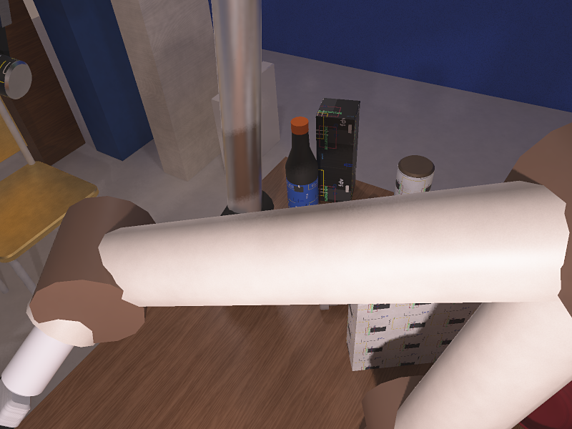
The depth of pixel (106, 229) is forty-five centimetres.
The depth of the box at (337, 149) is eighty-six centimetres.
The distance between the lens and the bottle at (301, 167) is eighty centimetres.
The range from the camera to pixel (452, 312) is fifty-nine centimetres.
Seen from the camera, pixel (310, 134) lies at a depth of two hundred seventy-nine centimetres.
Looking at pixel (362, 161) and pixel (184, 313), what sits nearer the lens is pixel (184, 313).
